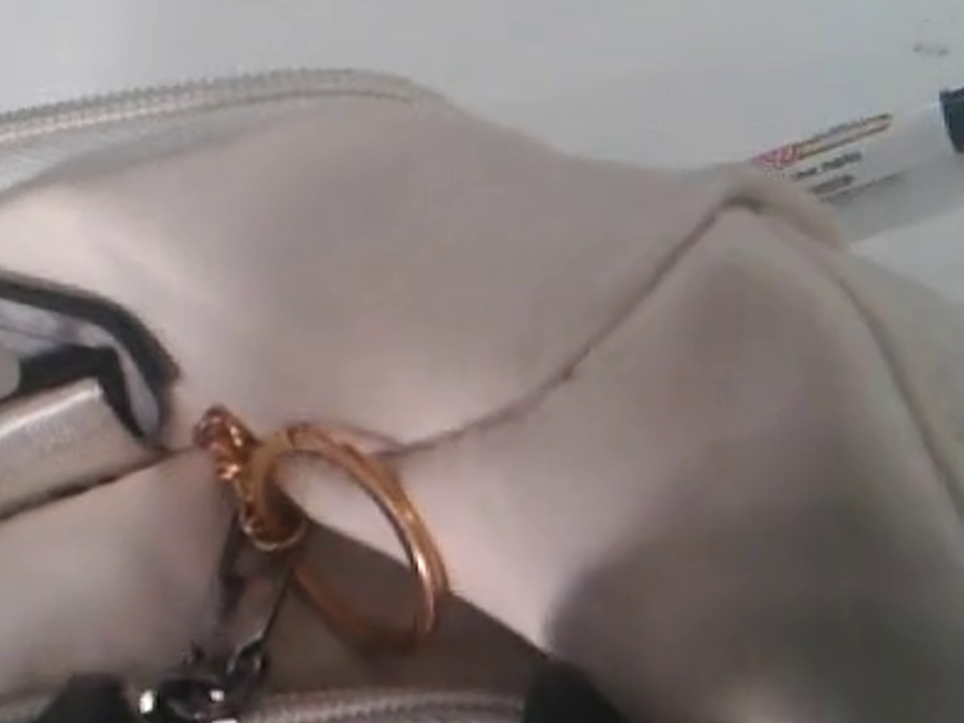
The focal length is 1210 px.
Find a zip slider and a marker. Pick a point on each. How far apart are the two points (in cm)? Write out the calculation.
Zip slider: at (195, 704), depth ≈ 13.6 cm
Marker: at (849, 156), depth ≈ 26.8 cm
Offset in the image plane ≈ 16.1 cm
Depth offset = 26.8 - 13.6 = 13.2 cm
Straight-line distance = √(offset in the image plane² + depth offset²) = √(16.1² + 13.2²) = 20.8 cm
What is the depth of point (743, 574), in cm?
10.7
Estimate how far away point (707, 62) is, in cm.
31.9
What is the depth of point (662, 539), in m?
0.111
